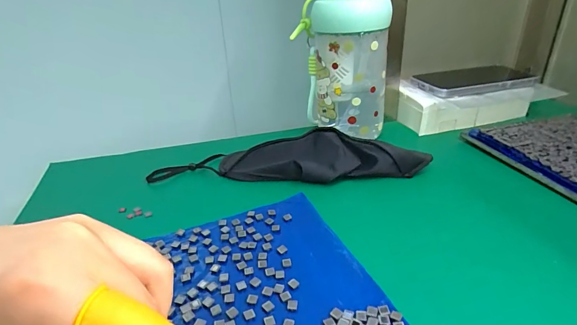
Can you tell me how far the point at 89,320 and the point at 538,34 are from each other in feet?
2.015

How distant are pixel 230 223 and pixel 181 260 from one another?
1.98 inches

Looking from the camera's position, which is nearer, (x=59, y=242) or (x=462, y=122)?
(x=59, y=242)

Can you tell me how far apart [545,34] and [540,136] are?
205mm

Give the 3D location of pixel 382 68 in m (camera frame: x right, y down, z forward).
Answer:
(0.105, -0.104, 0.379)

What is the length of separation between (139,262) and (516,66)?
0.579m

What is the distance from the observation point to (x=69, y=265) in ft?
0.421

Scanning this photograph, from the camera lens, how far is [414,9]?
1.516ft

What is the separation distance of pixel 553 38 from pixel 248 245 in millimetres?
522

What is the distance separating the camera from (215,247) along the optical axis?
26.3 centimetres

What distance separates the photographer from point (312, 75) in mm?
436

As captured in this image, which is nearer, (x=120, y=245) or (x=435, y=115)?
(x=120, y=245)

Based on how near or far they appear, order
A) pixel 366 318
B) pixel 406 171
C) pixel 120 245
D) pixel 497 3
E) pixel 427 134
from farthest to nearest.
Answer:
pixel 497 3
pixel 427 134
pixel 406 171
pixel 366 318
pixel 120 245

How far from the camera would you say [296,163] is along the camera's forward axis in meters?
0.330

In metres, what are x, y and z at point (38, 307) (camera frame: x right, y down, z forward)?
(-0.084, 0.049, 0.115)

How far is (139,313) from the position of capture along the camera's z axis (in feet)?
0.419

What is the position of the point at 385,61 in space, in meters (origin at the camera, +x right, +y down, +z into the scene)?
(0.107, -0.111, 0.377)

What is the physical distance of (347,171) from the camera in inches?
13.26

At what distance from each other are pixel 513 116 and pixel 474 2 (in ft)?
0.552

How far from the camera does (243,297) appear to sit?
220 millimetres

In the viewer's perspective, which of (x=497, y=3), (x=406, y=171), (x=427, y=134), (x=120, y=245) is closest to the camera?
(x=120, y=245)

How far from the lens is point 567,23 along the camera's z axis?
1.556 ft
